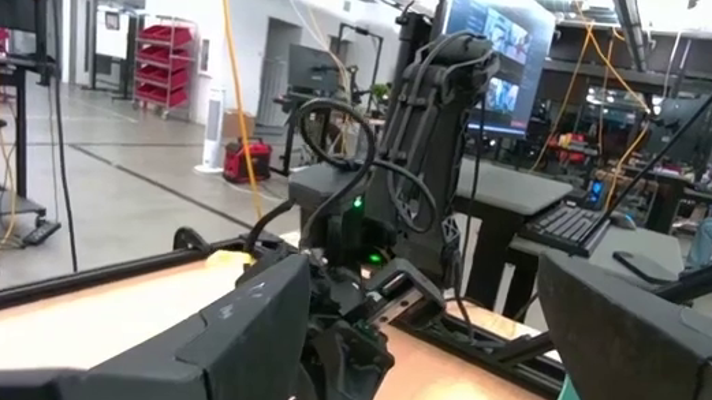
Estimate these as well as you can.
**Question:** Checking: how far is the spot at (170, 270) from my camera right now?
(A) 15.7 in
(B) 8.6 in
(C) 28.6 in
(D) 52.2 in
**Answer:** C

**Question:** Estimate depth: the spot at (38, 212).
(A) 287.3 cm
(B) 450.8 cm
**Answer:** A

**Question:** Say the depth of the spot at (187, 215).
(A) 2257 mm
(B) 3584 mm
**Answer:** B

